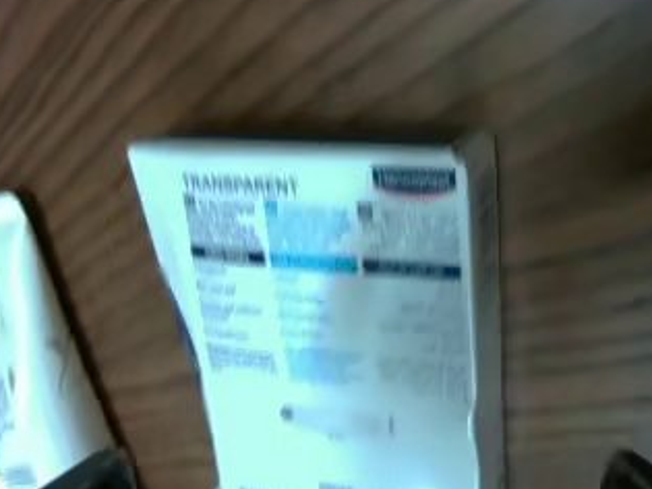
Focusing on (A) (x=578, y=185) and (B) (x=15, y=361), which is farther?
(B) (x=15, y=361)

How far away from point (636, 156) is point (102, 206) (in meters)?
0.149

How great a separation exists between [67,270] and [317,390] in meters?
0.113

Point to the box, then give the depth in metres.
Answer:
(336, 357), 0.147 metres

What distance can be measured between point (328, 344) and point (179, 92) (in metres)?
0.075

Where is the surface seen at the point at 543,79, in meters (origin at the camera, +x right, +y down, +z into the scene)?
(0.042, -0.031, 0.126)

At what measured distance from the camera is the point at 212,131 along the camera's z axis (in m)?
0.171

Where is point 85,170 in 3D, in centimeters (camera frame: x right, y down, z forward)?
(-7.0, -2.2, 20.1)

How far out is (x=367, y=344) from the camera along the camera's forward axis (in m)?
0.142

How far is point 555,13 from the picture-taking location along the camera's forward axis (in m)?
0.120

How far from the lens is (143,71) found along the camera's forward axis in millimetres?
175

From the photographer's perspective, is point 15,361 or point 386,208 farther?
point 15,361

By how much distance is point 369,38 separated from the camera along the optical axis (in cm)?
14.0

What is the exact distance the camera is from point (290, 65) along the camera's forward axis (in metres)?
0.152

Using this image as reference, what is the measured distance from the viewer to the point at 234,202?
144mm

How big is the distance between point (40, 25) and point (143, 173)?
0.066 metres

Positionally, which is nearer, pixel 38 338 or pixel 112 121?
pixel 112 121

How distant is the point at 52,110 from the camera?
198 mm
